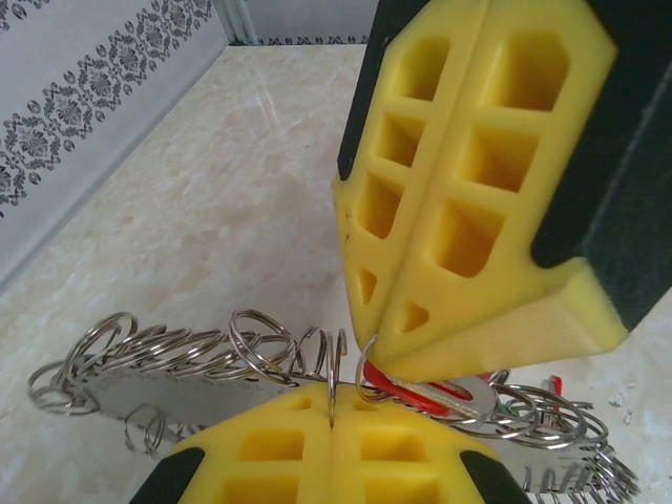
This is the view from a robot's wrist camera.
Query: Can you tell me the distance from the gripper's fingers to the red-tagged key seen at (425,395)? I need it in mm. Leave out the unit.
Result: 22
